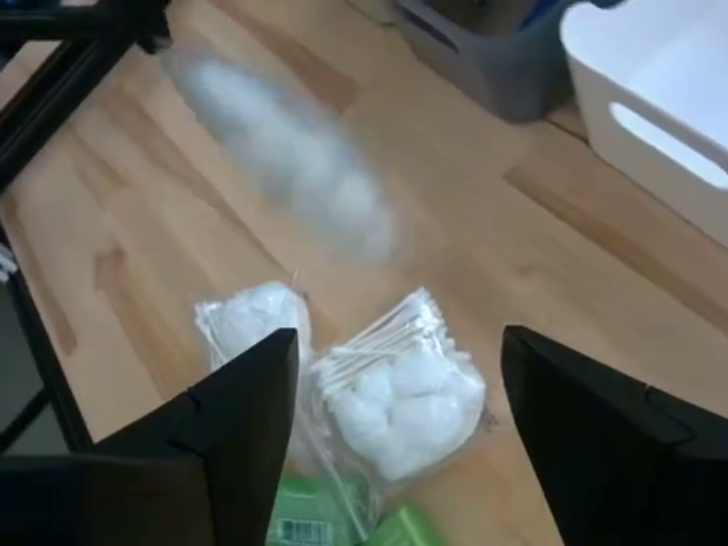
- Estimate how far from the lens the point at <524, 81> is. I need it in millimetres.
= 254
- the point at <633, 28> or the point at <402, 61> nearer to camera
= point at <633, 28>
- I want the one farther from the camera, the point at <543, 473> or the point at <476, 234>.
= point at <476, 234>
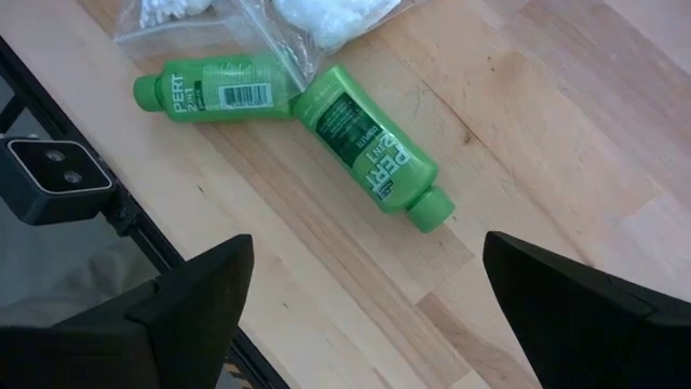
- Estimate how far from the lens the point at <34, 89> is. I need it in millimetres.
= 254
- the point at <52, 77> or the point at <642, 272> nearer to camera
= point at <642, 272>
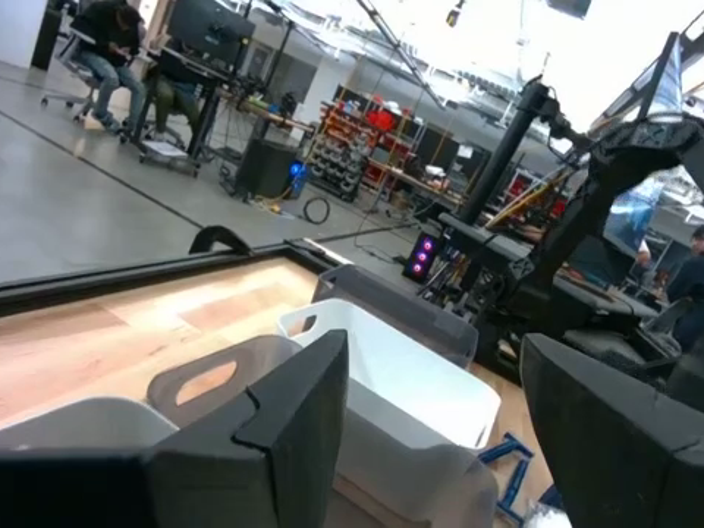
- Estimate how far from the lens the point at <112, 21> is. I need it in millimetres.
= 3435
